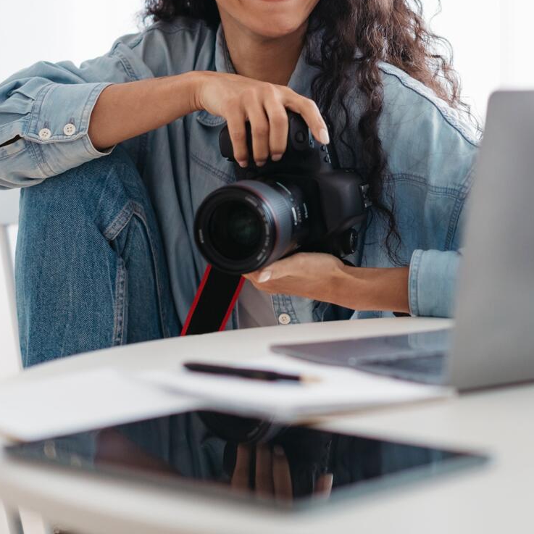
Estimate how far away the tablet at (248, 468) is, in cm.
60.8
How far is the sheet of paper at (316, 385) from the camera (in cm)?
70.5
